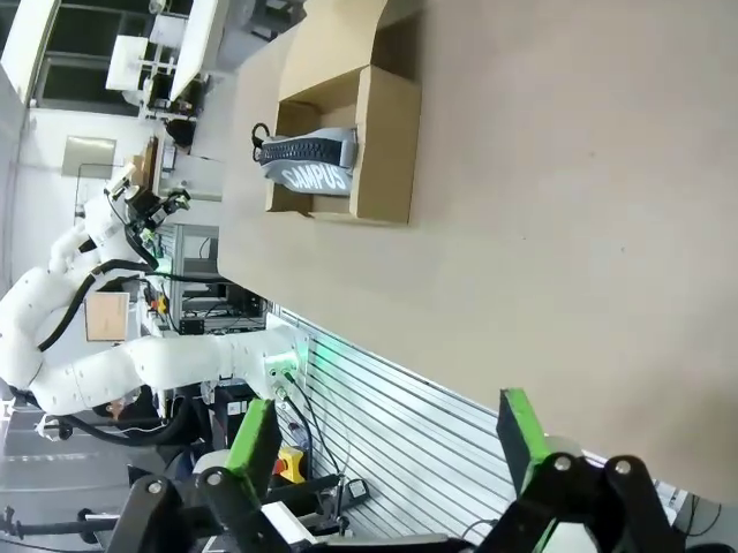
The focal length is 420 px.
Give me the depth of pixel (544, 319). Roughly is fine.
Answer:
Approximately 371 millimetres
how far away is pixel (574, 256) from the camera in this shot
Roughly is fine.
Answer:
Approximately 346 millimetres
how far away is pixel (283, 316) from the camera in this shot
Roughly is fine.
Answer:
Approximately 1092 millimetres
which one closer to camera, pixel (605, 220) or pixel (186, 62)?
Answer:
Pixel (605, 220)
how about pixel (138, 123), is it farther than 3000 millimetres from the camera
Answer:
Yes
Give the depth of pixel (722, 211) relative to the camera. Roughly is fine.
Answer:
Approximately 237 millimetres
